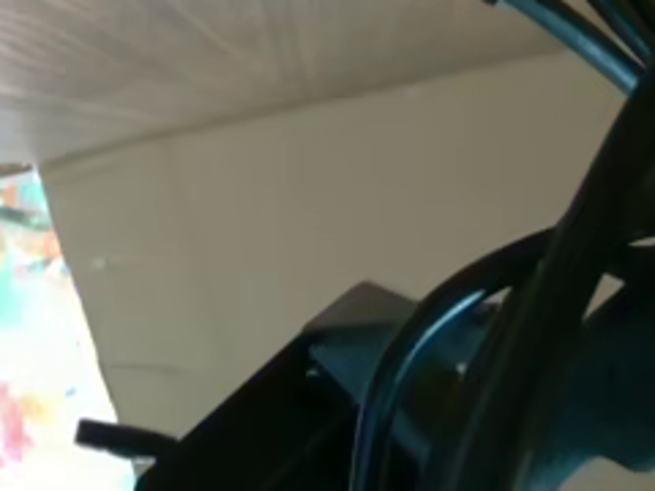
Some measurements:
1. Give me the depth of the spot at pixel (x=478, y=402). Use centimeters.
Somewhere near 8.6 centimeters.
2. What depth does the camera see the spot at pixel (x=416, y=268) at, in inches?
Looks like 36.9 inches.
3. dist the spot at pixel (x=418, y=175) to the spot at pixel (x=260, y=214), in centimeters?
The distance is about 16.9 centimeters.
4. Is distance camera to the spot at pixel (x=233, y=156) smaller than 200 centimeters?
yes
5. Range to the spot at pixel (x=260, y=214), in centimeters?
The camera is 94.2 centimeters from the spot at pixel (x=260, y=214).
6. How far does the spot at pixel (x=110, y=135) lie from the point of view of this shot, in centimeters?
Maybe 79.1 centimeters.
